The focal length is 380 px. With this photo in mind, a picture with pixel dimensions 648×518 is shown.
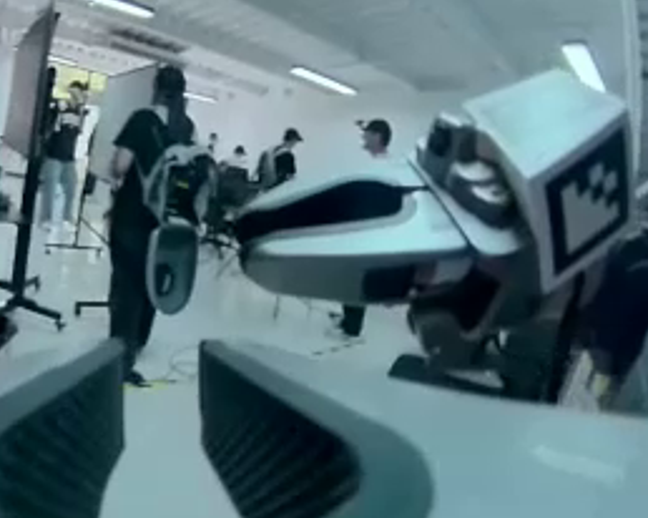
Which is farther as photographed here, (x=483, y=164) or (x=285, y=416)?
(x=483, y=164)

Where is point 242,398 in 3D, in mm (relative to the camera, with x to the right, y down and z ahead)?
(-18, 34, 93)

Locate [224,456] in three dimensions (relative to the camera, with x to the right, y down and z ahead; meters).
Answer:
(-0.023, 0.055, 0.102)

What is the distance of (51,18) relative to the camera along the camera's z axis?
3.395 ft

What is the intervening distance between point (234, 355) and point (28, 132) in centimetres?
166.5

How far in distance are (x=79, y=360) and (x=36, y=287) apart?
273.2 cm

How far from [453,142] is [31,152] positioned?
1621 millimetres

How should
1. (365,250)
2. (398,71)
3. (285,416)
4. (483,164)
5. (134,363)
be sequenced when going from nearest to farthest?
1. (285,416)
2. (365,250)
3. (483,164)
4. (134,363)
5. (398,71)

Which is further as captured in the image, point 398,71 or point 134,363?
point 398,71

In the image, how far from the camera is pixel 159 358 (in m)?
2.057

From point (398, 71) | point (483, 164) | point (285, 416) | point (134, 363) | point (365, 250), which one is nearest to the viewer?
point (285, 416)

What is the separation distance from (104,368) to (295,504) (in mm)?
53

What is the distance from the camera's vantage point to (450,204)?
0.193 metres

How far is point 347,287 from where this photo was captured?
0.597 feet

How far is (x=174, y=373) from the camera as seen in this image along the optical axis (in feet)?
6.451

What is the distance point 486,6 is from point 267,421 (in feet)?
12.739

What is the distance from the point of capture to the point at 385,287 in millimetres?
183

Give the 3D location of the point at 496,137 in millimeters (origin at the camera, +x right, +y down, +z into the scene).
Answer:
(87, -55, 190)

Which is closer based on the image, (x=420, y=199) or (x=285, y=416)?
(x=285, y=416)

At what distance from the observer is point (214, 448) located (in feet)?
0.345

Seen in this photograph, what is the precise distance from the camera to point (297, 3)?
3.245 meters

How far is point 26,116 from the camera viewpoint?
1.214 metres

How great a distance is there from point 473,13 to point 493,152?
378.4 cm
